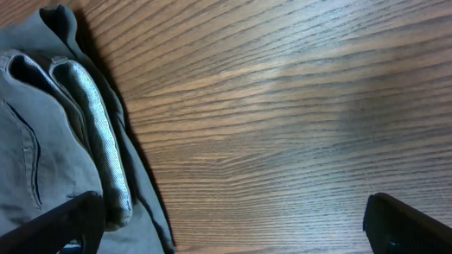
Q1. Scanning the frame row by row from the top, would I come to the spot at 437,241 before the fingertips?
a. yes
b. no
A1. b

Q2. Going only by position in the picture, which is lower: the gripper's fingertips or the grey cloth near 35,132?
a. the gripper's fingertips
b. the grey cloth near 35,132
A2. a

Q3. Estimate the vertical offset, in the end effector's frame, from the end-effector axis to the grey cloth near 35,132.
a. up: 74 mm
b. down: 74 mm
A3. b

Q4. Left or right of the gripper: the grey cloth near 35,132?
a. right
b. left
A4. b

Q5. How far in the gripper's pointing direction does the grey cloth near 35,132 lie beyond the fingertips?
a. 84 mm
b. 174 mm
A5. b

